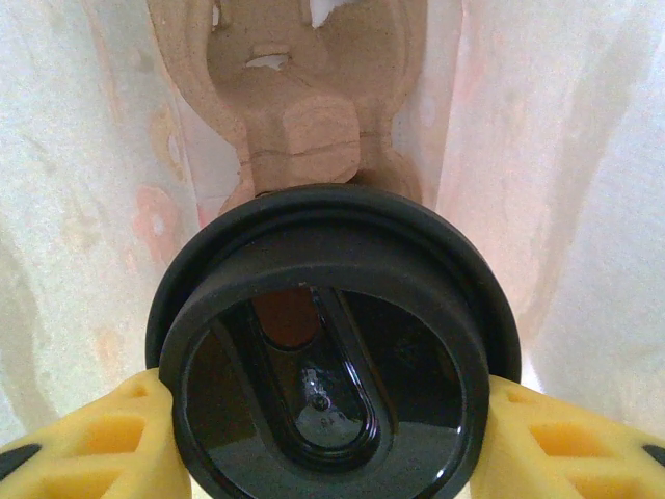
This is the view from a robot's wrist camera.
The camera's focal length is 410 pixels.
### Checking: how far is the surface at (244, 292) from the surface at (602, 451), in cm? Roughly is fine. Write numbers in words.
Six centimetres.

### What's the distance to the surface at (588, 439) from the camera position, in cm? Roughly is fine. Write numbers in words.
Six centimetres.

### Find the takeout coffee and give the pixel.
(327, 343)

